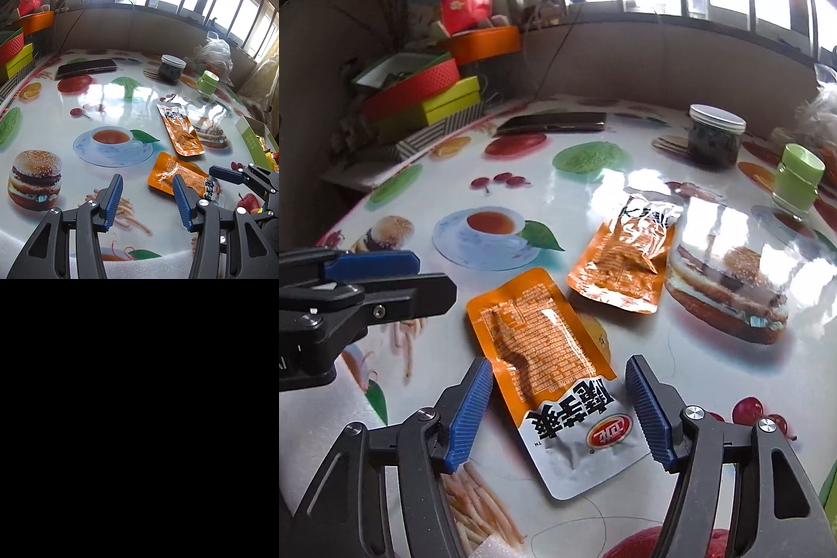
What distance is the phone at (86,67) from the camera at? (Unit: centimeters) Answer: 28.6
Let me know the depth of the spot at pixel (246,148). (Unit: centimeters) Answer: 23.4
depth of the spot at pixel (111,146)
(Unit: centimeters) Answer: 17.5
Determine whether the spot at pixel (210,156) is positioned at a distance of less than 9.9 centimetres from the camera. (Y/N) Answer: N
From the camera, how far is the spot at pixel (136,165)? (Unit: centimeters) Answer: 16.6
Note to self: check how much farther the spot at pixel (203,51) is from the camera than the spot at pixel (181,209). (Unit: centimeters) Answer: 30.3
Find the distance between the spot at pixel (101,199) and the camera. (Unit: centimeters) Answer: 8.2
